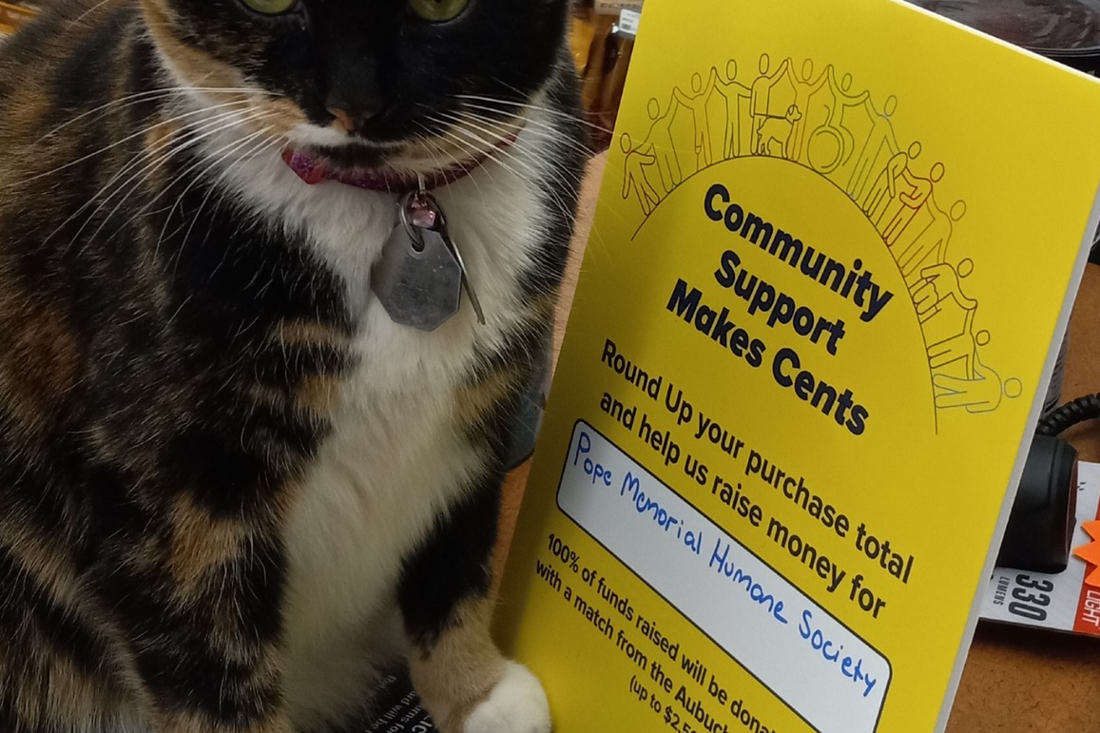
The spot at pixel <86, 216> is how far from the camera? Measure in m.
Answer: 0.674 m.
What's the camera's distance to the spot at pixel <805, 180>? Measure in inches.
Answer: 24.9 in.
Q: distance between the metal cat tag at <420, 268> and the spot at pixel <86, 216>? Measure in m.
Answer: 0.104 m.
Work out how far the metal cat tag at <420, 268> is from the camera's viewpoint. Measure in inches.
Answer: 25.3 in.
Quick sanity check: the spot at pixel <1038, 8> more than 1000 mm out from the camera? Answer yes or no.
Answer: No.
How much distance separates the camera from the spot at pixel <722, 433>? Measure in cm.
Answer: 64.9 cm.
